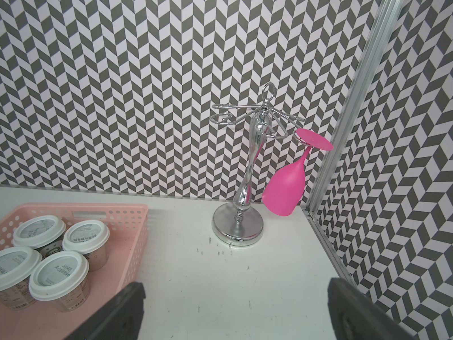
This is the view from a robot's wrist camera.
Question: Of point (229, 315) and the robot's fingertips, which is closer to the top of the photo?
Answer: The robot's fingertips are nearer the top of the photo than point (229, 315).

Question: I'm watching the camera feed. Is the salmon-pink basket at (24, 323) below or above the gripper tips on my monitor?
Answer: In the picture, the salmon-pink basket at (24, 323) is below the gripper tips.

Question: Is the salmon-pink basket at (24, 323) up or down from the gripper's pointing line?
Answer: To aim directly at the salmon-pink basket at (24, 323), the end effector must shift, in its own frame, down.

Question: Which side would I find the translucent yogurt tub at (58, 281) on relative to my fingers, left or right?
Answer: I'm going with left.

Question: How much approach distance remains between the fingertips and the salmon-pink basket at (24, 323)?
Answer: 10.8 cm along the approach axis.

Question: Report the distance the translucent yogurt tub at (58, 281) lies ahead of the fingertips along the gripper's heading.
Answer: The translucent yogurt tub at (58, 281) is 13.1 cm ahead.

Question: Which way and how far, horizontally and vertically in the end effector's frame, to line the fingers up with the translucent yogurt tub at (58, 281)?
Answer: To center the translucent yogurt tub at (58, 281) on the tool axis, the gripper moves 26.0 cm left and 17.6 cm down.

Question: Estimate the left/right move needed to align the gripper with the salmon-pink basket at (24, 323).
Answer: Close to 32.1 cm left.

